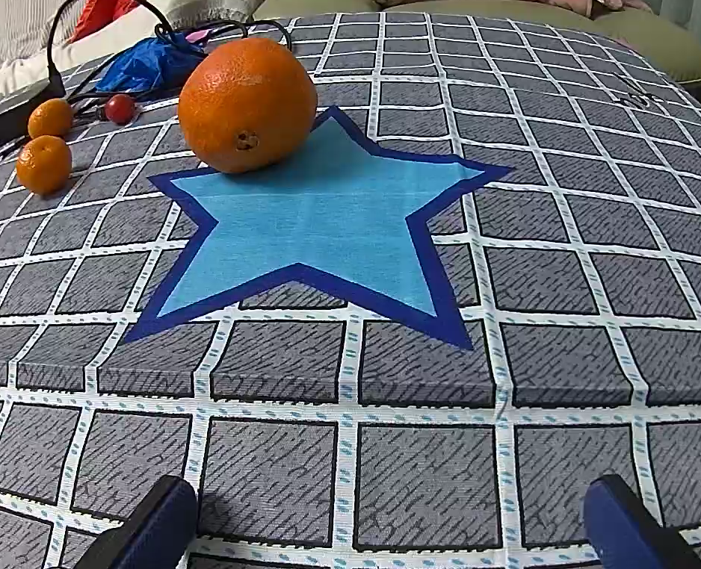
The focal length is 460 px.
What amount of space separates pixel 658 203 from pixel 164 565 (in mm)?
237

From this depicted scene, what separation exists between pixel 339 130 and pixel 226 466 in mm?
178

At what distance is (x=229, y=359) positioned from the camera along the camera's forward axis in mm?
135

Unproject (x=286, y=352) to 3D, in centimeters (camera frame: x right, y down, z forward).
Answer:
(-1.9, 2.0, 13.6)

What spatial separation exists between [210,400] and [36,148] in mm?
203

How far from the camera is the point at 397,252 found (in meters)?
0.163

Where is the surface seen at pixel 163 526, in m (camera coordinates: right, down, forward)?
(-0.041, 0.049, 0.081)

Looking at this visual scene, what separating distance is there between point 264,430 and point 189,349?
0.132 ft

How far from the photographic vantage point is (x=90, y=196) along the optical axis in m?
0.216

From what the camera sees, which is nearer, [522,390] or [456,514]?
[456,514]

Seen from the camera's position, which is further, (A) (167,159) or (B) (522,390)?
(A) (167,159)

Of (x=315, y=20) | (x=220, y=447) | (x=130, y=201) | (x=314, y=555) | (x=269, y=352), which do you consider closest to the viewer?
(x=314, y=555)

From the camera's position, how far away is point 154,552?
75 mm

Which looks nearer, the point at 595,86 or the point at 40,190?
the point at 40,190

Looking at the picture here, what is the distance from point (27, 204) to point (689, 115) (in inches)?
17.93

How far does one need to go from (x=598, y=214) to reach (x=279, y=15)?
81.5 cm

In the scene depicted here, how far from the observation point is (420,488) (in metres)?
0.104

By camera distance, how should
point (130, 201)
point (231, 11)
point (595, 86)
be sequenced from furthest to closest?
point (231, 11) → point (595, 86) → point (130, 201)

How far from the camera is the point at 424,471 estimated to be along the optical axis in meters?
0.107

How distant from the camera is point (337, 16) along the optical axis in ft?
1.306

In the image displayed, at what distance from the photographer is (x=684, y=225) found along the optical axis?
172 mm

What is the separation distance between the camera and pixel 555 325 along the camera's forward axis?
136 mm

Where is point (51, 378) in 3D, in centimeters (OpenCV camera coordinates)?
(-10.7, 2.9, 13.6)
